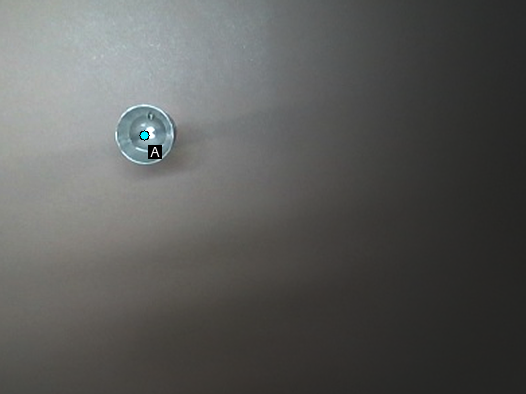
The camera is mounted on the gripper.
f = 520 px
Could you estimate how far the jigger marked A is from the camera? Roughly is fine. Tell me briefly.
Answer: The jigger marked A sits about 529 mm away.
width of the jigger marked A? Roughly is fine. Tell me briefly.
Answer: It's about 60 mm across.
